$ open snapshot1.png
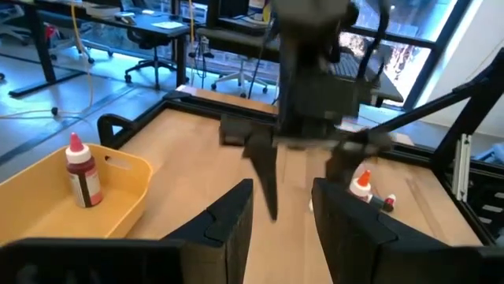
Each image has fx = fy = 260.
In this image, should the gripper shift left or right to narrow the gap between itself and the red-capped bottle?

left

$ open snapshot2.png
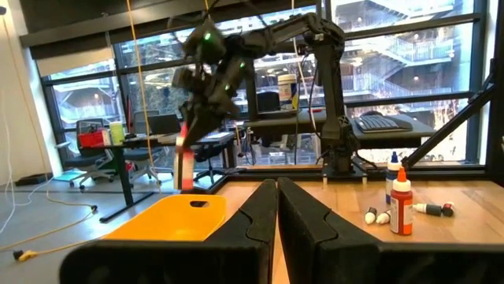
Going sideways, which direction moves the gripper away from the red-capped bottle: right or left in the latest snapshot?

left

